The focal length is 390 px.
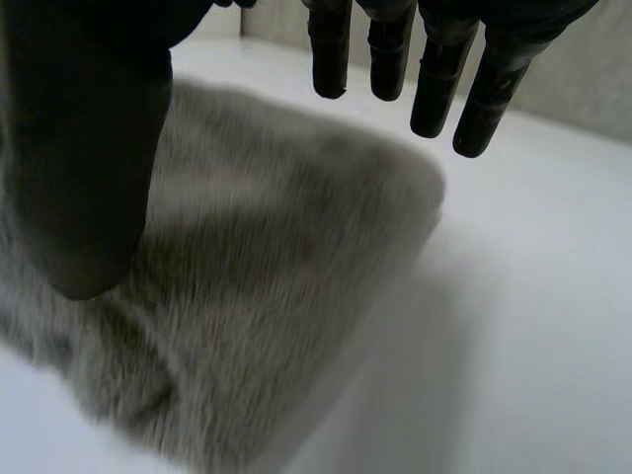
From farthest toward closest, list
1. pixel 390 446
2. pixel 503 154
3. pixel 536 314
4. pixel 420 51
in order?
pixel 420 51 → pixel 503 154 → pixel 536 314 → pixel 390 446

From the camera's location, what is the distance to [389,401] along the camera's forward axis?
0.193 m

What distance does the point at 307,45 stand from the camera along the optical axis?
80.1 cm

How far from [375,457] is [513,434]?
0.227 feet

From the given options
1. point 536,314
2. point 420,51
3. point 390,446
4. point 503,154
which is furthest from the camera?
point 420,51

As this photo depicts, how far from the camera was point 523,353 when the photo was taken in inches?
8.83

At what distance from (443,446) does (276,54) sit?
73.6 cm

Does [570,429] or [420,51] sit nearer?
[570,429]

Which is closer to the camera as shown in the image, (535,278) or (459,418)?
(459,418)

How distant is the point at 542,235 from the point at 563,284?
0.058 metres

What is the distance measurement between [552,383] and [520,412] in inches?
1.21

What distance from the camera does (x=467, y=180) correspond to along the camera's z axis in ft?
1.254

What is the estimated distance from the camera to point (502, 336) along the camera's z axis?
9.18 inches

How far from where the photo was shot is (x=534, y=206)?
0.356 metres

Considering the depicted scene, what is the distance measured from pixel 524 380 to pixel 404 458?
85mm

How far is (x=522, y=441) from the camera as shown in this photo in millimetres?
181

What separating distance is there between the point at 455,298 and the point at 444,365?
56 mm

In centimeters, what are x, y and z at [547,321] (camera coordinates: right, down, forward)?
(15.1, 5.6, 24.8)

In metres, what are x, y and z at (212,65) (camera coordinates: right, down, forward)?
(-0.158, -0.267, 0.616)

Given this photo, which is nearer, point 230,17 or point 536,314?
point 536,314

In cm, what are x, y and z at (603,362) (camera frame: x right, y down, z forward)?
(16.9, 7.5, 22.3)

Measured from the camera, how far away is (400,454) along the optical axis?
0.173 meters

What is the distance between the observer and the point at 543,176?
40.8 centimetres
